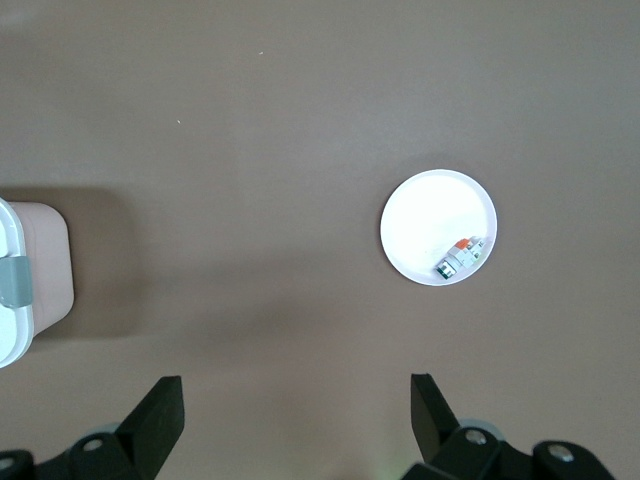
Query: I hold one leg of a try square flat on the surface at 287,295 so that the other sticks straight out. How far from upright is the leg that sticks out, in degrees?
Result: 0°
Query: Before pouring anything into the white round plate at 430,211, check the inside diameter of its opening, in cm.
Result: 16.6 cm
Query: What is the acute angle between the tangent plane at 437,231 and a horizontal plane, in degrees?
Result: 1°
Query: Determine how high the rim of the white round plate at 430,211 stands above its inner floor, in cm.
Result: 1.0 cm
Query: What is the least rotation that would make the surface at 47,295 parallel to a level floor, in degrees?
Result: 78°
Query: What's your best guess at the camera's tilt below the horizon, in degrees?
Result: 83°
